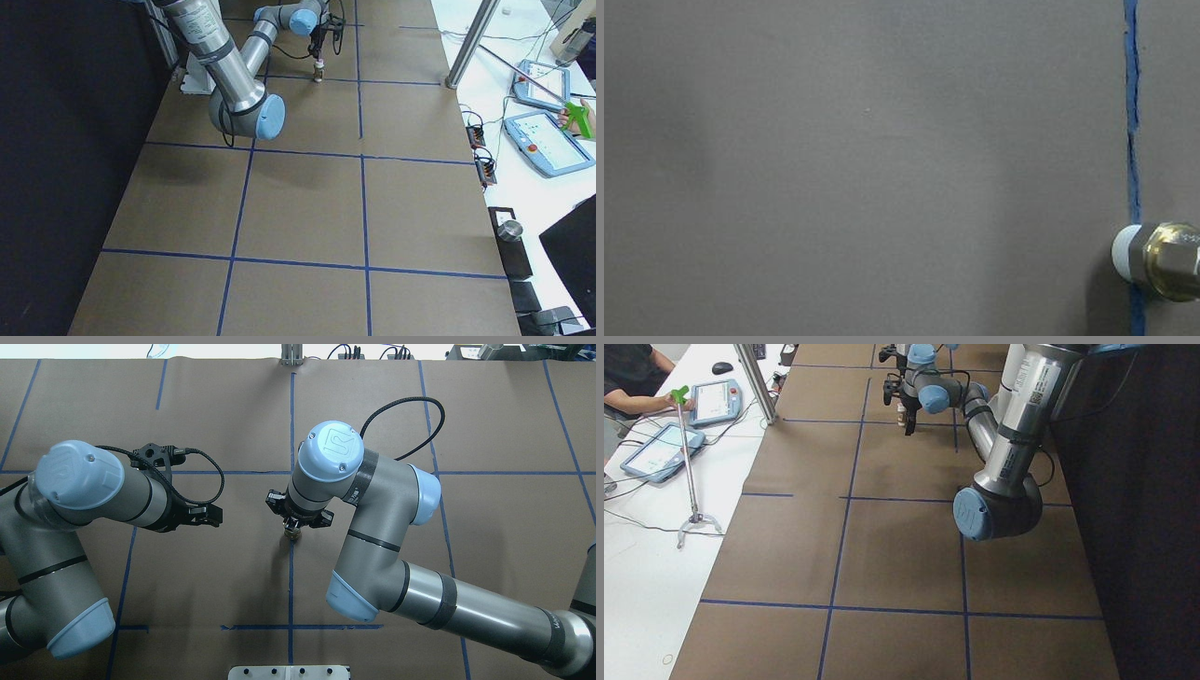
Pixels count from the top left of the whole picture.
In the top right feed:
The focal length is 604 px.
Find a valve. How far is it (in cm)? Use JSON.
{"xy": [1179, 261], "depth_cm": 28.4}
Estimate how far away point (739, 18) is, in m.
0.316
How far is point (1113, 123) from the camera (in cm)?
34.3
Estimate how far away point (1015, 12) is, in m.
0.341
